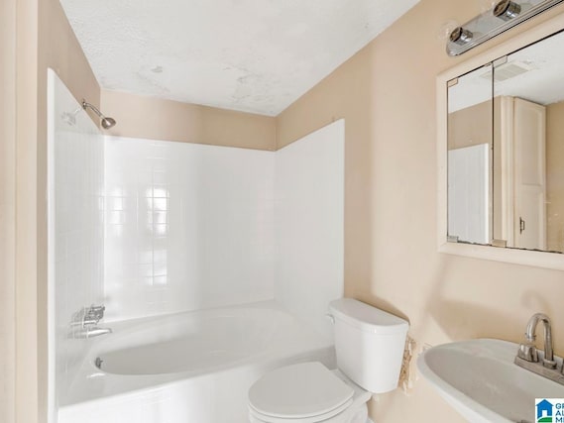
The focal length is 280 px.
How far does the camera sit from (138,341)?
7.08 ft

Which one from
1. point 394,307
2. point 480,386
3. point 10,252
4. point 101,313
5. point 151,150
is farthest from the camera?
point 151,150

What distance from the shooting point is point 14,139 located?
1.07 m

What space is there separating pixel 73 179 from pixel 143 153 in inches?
35.9

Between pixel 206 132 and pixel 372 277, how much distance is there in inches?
77.2

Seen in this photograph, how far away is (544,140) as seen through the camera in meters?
0.88

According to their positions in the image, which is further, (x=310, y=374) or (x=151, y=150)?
(x=151, y=150)

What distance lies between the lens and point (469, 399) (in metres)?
0.69

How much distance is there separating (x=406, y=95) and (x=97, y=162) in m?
2.14

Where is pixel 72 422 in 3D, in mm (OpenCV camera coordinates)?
(-1003, 1012, 1321)

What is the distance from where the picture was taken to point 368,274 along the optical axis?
162 cm

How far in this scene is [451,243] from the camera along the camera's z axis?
1144 millimetres

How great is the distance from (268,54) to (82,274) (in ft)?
5.88

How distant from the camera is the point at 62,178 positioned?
4.48ft

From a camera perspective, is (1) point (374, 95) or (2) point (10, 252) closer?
(2) point (10, 252)

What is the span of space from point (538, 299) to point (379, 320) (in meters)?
0.65

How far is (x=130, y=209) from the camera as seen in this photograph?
2.33 meters

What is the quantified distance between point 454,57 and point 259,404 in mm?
1704

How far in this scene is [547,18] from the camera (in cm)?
87

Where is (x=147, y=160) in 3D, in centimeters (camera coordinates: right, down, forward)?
(-117, -44, 238)

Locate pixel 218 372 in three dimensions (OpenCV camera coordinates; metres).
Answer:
(-0.36, 0.91, 1.55)

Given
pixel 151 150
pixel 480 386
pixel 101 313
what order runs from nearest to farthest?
1. pixel 480 386
2. pixel 101 313
3. pixel 151 150

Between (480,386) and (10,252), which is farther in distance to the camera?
(10,252)
